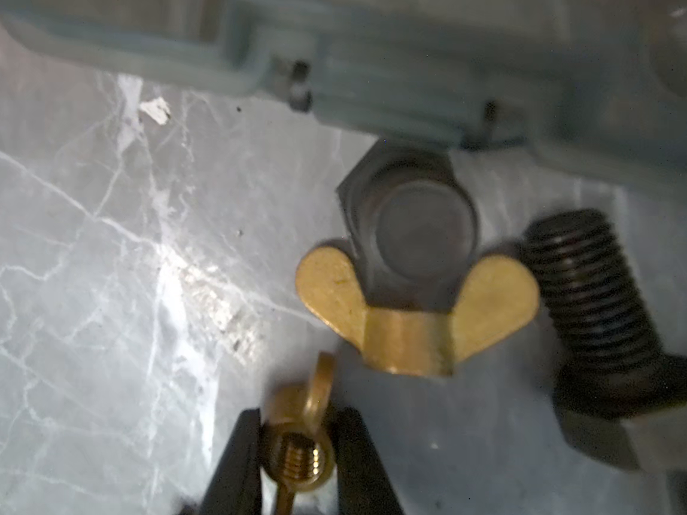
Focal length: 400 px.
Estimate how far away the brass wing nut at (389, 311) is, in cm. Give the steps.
Real size ≈ 4.5 cm
Edges: (306, 307), (532, 319)
Size in pixels = √((532 - 306)² + (319 - 307)²) = 226 px
Distance = focal length × real size / size in pixels = 400 × 4.5 / 226 = 8.0 cm
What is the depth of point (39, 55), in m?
0.103
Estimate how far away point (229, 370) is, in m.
0.102
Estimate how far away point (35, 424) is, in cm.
11.3
